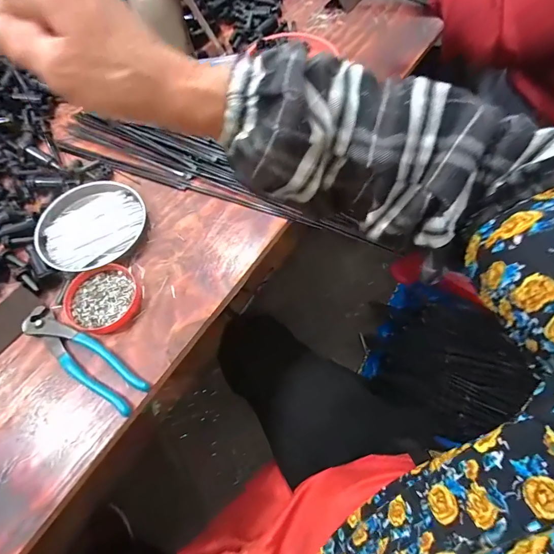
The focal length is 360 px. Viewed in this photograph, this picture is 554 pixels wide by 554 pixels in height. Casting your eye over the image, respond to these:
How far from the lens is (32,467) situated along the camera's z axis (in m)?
0.35

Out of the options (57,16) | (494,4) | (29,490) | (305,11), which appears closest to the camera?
(57,16)

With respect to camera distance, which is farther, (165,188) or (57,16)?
(165,188)

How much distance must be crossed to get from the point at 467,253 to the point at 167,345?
1.006 ft

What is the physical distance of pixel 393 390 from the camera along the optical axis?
3.276ft

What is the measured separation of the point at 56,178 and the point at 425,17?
2.207 feet

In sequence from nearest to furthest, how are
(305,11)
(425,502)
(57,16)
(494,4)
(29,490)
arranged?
1. (57,16)
2. (425,502)
3. (29,490)
4. (494,4)
5. (305,11)

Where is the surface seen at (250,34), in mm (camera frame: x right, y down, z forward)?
(-46, -426, 637)

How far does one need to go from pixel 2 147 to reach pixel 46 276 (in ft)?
0.87

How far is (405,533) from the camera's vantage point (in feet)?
0.73

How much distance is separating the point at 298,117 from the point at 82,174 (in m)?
0.42

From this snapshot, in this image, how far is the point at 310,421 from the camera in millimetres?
572

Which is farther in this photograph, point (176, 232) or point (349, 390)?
point (349, 390)

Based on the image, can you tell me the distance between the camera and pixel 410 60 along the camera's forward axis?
0.59 metres

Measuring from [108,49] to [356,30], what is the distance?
0.60 m

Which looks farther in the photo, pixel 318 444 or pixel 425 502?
pixel 318 444

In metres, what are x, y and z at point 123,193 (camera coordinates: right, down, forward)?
(-0.210, -0.114, 0.496)

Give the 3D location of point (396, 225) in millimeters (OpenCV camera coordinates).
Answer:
(81, -35, 244)

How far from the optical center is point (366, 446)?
55.0 cm

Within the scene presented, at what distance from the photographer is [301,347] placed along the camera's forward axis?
2.018ft

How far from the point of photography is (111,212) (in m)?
0.49

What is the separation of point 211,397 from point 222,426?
0.09m

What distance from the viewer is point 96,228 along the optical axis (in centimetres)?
48.0
